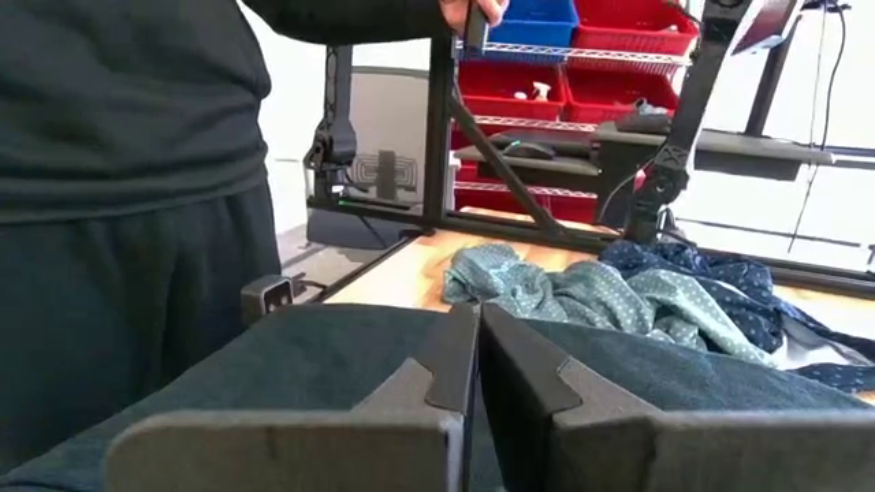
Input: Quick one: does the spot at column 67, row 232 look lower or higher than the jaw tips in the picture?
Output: higher
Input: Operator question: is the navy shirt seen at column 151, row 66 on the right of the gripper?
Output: no
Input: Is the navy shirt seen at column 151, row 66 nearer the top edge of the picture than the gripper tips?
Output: yes
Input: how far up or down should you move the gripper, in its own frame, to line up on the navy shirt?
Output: 6.6cm up
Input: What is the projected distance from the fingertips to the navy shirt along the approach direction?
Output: approx. 26.5cm
